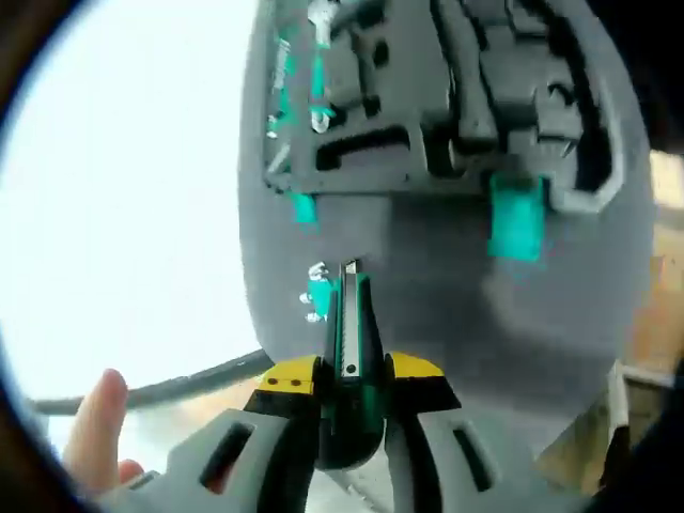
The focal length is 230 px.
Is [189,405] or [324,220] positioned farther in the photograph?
[189,405]

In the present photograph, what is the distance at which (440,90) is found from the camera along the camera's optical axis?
0.343 feet

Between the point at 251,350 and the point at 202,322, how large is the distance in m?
0.201

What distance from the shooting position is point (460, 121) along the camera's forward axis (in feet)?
0.354

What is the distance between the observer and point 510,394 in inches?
4.91

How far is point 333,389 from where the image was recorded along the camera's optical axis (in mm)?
93

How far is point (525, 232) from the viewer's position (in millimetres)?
110

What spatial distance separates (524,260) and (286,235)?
0.316 m

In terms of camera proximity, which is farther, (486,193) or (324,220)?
(324,220)

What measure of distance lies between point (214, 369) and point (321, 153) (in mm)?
678

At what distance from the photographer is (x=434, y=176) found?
4.97 inches

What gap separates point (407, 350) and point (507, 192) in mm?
172

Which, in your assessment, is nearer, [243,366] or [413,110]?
[413,110]

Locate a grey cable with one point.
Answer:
(182, 379)

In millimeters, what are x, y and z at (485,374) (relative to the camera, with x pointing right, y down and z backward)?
(119, 100, -146)

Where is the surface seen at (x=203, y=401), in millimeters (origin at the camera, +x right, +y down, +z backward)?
(-416, 422, -461)

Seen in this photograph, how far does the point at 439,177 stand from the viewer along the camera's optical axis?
0.124 meters

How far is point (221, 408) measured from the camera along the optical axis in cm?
45.5

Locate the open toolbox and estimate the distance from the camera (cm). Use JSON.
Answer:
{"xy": [401, 96], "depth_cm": 12.6}
